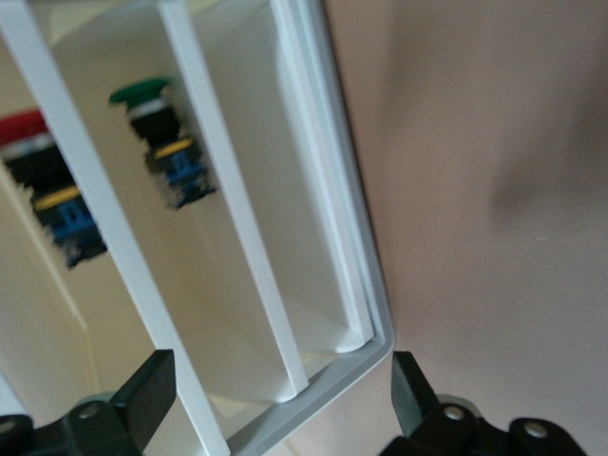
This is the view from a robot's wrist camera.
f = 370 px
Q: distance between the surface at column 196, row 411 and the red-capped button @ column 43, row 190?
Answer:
about 0.140 m
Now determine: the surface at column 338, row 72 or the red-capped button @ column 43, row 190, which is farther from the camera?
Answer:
the surface at column 338, row 72
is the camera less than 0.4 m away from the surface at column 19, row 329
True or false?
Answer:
true
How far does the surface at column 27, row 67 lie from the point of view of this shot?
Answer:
about 0.145 m
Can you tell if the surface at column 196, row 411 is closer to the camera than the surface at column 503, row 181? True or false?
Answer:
false
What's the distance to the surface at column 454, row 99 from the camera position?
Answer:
about 0.176 m
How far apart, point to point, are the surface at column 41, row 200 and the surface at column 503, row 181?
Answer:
about 0.223 m
